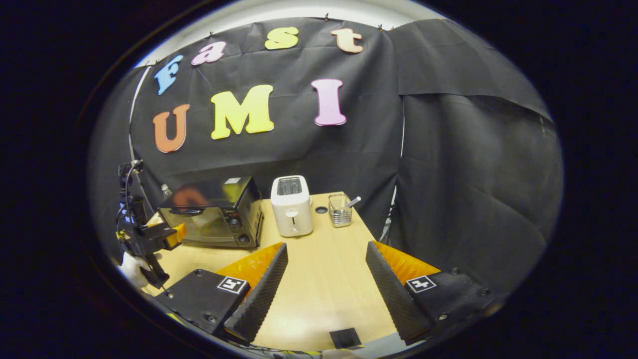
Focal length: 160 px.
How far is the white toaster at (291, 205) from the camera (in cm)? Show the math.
Physical size: about 12.5 cm
Edges: (273, 209), (311, 202)
Apparent size = sqrt((311 - 273)^2 + (209 - 202)^2) = 39 px
Depth = focal length * physical size / apparent size = 160 * 12.5 / 39 = 51.3 cm
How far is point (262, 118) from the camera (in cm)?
69.0
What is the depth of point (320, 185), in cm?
84.9
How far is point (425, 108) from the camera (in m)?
0.594
